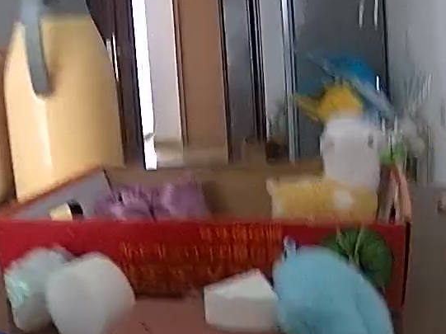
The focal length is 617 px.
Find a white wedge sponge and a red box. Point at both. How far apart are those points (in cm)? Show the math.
White wedge sponge: at (240, 301), depth ≈ 34.5 cm
Red box: at (197, 245), depth ≈ 44.4 cm
Offset in the image plane ≈ 4.1 cm
Depth offset = 44.4 − 34.5 = 9.9 cm
Straight-line distance = √(offset in the image plane² + depth offset²) = √(4.1² + 9.9²) = 10.7 cm
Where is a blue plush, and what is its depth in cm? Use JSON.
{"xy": [333, 312], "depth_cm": 32.9}
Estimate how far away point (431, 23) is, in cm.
200.5
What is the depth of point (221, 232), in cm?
43.4
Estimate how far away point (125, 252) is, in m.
0.461
